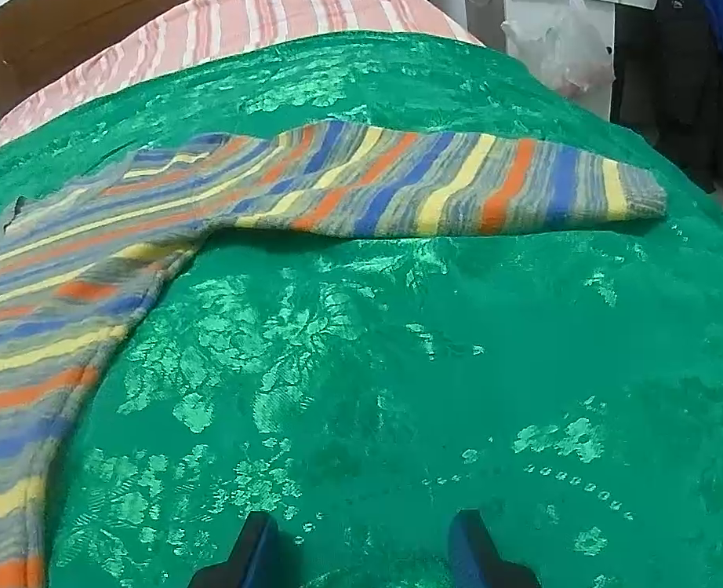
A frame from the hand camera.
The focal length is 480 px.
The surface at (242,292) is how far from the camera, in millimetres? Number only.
215

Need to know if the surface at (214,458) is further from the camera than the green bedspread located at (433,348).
No

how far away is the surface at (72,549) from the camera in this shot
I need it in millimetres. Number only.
120

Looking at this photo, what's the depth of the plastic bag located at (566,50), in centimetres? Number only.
132.8

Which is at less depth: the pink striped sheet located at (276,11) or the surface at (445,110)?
surface at (445,110)

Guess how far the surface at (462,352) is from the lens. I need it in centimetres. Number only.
16.7

